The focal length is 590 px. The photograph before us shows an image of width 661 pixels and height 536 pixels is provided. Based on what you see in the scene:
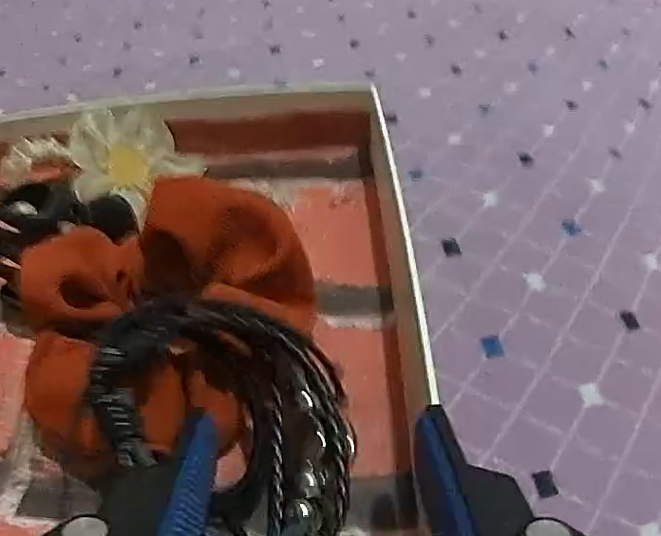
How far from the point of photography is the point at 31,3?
565 millimetres

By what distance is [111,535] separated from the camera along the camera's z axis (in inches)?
2.92

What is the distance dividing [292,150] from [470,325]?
12.5cm

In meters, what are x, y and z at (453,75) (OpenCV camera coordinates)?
(0.075, -0.116, 0.337)

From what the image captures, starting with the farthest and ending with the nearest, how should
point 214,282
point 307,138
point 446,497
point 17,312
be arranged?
point 307,138
point 17,312
point 214,282
point 446,497

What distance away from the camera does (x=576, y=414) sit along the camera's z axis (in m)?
0.166

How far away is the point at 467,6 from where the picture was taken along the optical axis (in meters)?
0.433

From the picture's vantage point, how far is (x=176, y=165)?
0.249 m

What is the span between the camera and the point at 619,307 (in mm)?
196

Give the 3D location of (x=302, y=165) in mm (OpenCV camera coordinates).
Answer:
(-13, -47, 267)

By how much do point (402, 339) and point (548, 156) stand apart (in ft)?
0.480

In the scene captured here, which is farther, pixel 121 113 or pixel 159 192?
pixel 121 113

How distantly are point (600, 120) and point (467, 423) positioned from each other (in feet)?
0.688

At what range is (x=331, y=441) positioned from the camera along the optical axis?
0.139m

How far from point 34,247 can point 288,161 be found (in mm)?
128

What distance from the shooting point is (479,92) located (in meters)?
0.318

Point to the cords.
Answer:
(282,425)

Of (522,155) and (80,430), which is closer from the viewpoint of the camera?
(80,430)
